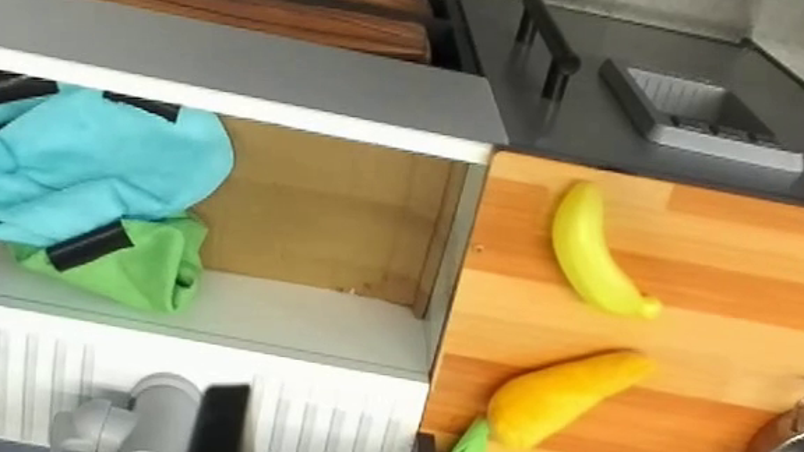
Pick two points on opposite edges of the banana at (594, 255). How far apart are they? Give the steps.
Physical span ≈ 8.5 cm
Endpoints: (563, 196), (625, 314)
Span in pixels = √((625 - 563)² + (314 - 196)²) = 133 px
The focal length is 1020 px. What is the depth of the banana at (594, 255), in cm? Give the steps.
Distance = focal length · physical span / span in pixels = 1020 · 8.5 / 133 = 65.2 cm
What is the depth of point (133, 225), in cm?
66.4
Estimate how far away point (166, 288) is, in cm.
66.9
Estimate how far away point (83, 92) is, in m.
0.68
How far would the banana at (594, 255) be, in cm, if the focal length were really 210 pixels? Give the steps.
Distance = focal length · physical span / span in pixels = 210 · 8.5 / 133 = 13.4 cm
